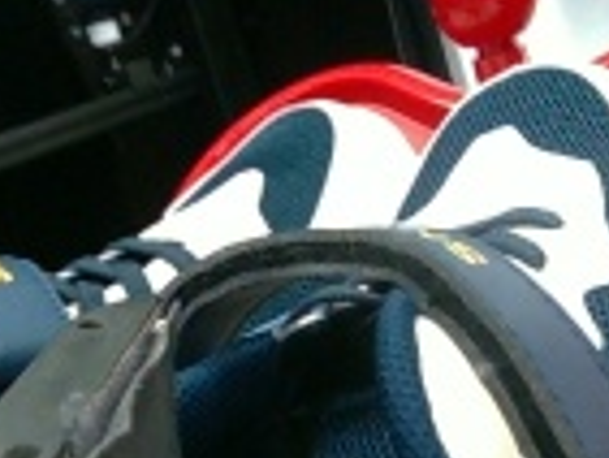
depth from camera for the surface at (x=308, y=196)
261 mm.

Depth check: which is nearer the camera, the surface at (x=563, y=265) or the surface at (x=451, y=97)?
The surface at (x=563, y=265).

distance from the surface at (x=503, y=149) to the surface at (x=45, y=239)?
1190 mm.

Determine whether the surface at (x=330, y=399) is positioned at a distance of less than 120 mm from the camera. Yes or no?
No.

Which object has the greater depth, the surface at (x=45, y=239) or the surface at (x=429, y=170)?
The surface at (x=45, y=239).

